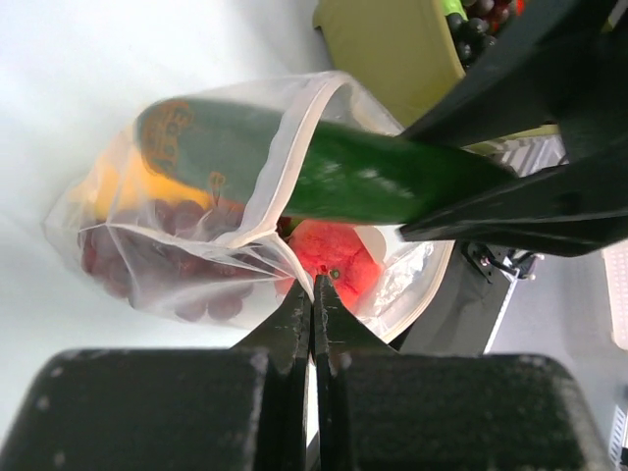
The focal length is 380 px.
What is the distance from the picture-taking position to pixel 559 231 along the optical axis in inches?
5.76

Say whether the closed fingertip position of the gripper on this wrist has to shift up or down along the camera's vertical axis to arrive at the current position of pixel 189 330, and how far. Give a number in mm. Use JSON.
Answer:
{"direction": "down", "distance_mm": 60}

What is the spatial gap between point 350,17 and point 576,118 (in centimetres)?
28.9

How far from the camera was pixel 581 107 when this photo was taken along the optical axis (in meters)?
0.156

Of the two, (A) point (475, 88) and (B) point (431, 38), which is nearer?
(A) point (475, 88)

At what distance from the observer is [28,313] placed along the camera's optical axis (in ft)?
0.831

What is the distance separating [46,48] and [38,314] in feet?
0.648

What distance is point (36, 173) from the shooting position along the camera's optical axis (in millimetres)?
271

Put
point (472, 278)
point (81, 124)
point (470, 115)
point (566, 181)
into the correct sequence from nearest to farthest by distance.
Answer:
point (566, 181) → point (470, 115) → point (81, 124) → point (472, 278)

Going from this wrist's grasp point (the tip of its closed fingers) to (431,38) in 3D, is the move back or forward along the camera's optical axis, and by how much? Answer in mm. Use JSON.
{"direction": "forward", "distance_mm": 154}

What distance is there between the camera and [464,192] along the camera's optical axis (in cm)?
16.7

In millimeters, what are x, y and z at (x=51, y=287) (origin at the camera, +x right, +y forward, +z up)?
(-182, 263, -38)

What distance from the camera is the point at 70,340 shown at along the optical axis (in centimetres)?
26.2

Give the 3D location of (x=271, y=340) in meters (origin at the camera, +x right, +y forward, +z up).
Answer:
(-0.010, 0.086, -0.024)

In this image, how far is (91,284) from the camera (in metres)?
0.276

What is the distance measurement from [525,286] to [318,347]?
58.5cm

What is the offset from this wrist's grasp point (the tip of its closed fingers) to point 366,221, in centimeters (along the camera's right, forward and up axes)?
(2.4, 1.6, 2.3)

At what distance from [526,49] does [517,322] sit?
0.499 meters

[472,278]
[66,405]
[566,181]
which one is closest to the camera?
[66,405]

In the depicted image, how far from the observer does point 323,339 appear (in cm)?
8.7

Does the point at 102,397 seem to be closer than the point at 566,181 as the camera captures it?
Yes

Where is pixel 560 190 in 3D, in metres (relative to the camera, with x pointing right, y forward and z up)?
(0.081, 0.125, 0.014)

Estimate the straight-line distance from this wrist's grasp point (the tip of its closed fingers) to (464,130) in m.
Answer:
0.098

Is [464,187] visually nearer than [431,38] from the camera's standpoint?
Yes

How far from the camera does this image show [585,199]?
0.120 metres

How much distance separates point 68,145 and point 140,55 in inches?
4.06

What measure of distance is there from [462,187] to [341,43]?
0.988ft
